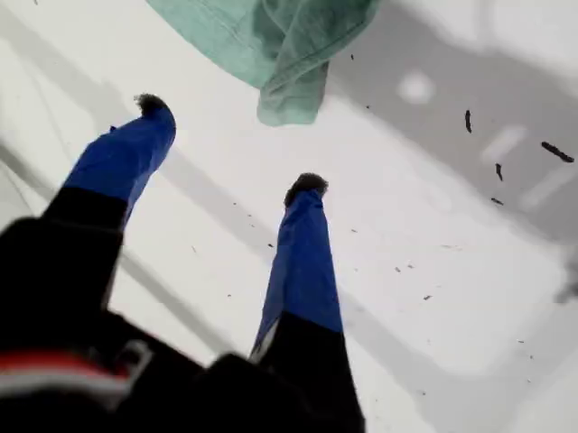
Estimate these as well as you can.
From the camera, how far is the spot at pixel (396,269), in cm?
28.1 cm
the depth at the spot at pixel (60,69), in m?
0.355 m
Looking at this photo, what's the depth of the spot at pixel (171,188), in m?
0.361 m
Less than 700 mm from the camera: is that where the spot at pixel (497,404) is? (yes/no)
yes
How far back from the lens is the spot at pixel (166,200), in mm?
373 mm
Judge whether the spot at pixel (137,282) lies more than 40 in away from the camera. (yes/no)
no
